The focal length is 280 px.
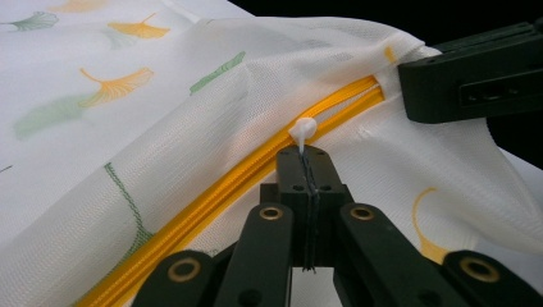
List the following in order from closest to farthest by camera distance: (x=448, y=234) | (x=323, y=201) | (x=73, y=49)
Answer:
(x=323, y=201) < (x=448, y=234) < (x=73, y=49)

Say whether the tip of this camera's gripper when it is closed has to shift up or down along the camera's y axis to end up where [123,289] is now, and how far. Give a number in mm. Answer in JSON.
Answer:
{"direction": "down", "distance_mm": 35}

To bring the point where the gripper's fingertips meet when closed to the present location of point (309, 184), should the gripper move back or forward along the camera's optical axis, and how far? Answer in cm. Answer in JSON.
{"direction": "back", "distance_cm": 3.1}

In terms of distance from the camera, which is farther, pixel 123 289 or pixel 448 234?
pixel 448 234

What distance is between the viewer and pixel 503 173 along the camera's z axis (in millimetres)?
101

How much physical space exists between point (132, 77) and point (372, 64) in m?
0.18

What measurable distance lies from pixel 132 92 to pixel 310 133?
14.7cm

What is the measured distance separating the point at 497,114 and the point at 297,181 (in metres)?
0.09

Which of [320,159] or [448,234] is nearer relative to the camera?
[320,159]

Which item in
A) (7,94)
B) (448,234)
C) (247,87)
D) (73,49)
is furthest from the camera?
(73,49)

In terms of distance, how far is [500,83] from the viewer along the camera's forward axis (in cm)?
10.9

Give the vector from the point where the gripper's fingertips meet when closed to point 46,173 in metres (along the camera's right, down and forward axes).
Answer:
(-0.124, 0.003, 0.026)

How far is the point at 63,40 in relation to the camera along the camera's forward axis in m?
0.23

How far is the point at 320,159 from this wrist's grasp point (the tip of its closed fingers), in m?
0.02

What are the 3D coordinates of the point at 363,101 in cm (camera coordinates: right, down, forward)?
(3.5, -2.0, 10.7)

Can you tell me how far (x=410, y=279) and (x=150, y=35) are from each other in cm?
27.9

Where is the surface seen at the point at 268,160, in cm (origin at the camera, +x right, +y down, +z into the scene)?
(-0.1, 0.3, 10.5)

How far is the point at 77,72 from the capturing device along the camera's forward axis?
202 millimetres

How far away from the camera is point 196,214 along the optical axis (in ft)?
0.32

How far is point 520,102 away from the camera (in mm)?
109

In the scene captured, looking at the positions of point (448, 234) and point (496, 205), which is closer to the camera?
point (496, 205)

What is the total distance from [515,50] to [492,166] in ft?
0.15

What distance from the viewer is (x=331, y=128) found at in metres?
0.11

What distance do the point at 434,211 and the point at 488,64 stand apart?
2.55 inches

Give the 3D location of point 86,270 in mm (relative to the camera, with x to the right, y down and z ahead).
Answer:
(-56, 35, 83)

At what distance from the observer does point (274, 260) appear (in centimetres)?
5.6

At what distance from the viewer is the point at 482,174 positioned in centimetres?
10.3
